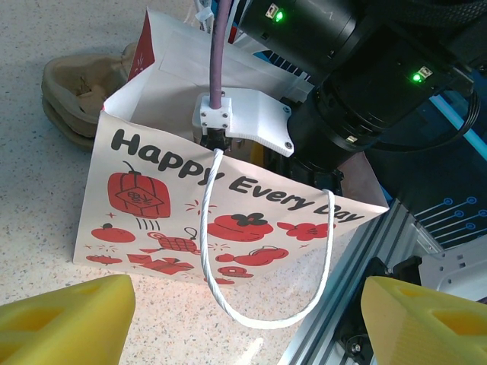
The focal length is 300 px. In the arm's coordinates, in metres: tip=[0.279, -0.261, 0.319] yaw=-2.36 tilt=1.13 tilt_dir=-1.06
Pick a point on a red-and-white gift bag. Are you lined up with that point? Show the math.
Red-and-white gift bag: at (148, 176)
Going straight down, the gripper lands at: (111, 351)
Offset right in the image: about -0.029 m (measured parallel to the ground, though from here the point appears right of the landing spot)
Offset up in the image: about 0.083 m
Image right, in the arm's axes = (cos(yaw), sin(yaw)) = (cos(-2.36), sin(-2.36)) = (-0.710, -0.704)
Image up, in the arm's axes = (-sin(yaw), cos(yaw)) = (0.704, -0.710)
Move = offset right * image right + offset up * image up = -0.029 * (-0.710, -0.704) + 0.083 * (0.704, -0.710) = (0.079, -0.039) m
Target = tip + move = (0.279, -0.261) + (0.079, -0.039) = (0.358, -0.300) m
Length of the move = sqrt(0.079^2 + (-0.039)^2) = 0.088 m
Lined up (within 0.02 m)? 0.088 >= 0.02, so no
